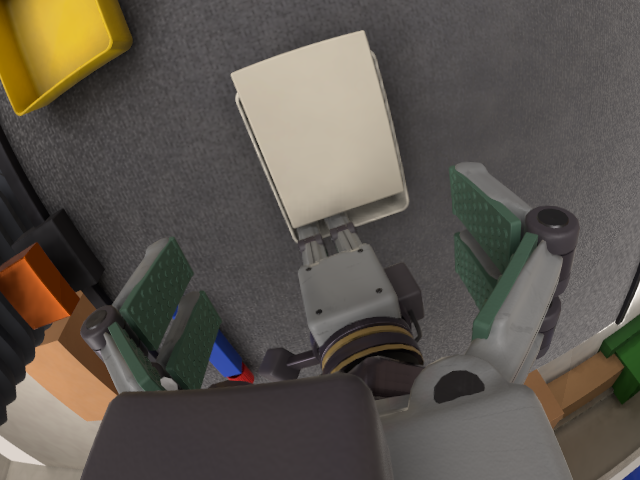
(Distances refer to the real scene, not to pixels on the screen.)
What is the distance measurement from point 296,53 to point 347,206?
14.2cm

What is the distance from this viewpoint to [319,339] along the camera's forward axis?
196 millimetres

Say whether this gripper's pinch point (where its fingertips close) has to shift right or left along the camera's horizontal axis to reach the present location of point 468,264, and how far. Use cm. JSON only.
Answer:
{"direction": "right", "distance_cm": 5.7}

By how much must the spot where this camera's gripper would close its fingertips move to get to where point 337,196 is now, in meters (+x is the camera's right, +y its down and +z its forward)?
(0.016, -0.045, 0.160)

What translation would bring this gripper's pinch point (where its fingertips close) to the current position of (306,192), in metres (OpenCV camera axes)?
(-0.012, -0.047, 0.153)

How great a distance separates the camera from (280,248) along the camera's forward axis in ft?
1.266

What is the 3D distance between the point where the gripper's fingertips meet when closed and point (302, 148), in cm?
15.5

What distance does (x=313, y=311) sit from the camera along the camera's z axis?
0.197 metres

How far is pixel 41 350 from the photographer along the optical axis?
106.0cm

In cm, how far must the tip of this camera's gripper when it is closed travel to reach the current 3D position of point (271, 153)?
15.6

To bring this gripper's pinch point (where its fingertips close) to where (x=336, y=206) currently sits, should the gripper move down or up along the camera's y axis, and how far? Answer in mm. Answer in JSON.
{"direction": "up", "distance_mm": 36}

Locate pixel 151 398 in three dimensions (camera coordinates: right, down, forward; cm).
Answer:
(-1.8, 1.7, 3.0)

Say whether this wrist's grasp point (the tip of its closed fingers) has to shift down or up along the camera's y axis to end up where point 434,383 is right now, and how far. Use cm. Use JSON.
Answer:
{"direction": "down", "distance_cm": 1.7}

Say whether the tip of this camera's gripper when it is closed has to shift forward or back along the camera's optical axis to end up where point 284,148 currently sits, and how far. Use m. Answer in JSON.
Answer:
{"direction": "forward", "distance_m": 0.129}

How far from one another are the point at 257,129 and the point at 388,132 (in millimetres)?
110

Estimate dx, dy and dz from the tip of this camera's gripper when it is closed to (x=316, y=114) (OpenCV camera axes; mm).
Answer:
(-3, -106, 118)

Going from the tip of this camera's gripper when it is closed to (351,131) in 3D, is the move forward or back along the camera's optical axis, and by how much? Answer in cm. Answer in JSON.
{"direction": "forward", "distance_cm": 12.9}

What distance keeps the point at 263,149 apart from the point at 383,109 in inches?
4.12

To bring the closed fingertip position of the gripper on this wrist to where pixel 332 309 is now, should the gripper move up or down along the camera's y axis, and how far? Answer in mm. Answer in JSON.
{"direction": "down", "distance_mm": 35}

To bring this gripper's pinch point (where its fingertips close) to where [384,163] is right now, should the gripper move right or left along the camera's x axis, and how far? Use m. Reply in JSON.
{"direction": "right", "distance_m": 0.057}
